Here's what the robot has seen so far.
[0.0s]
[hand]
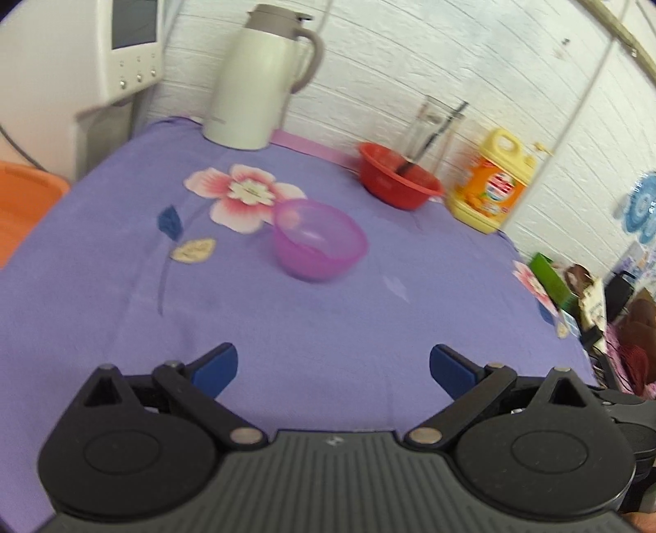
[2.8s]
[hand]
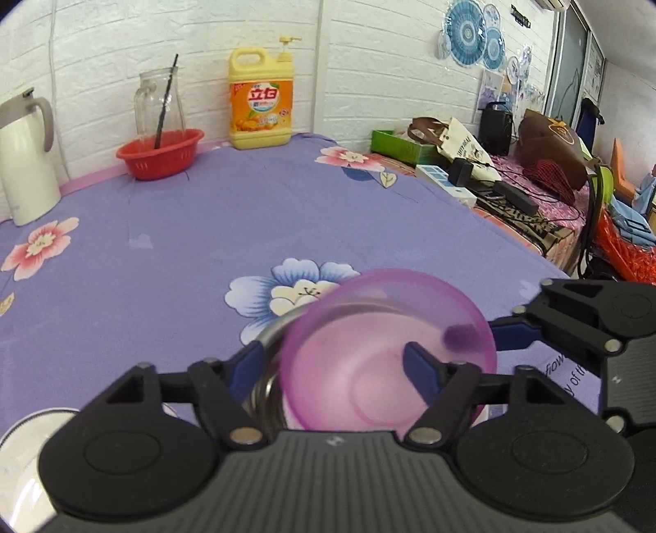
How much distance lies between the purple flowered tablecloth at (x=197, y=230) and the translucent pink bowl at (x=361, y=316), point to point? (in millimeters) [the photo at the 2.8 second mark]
Straight line: 277 mm.
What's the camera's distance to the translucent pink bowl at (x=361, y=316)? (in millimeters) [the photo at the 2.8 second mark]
I'd say 149 mm.
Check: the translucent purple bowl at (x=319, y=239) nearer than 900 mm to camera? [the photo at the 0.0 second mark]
yep
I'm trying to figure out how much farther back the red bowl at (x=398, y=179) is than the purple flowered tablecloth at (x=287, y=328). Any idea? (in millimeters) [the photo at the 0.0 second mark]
That's about 226 mm.
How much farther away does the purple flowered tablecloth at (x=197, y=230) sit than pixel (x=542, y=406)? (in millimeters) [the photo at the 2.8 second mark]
Approximately 282 mm.
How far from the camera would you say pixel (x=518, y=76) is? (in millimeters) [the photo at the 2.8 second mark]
1166 mm from the camera.
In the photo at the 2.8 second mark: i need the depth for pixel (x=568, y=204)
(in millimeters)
That's 835 mm.
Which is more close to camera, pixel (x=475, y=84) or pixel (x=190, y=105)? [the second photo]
Should be pixel (x=190, y=105).
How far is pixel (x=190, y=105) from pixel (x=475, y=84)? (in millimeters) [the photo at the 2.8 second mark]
roughly 1130 mm
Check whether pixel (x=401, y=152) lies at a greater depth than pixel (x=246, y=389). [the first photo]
yep
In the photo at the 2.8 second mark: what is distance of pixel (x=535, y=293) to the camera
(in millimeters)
Depth: 300 mm.
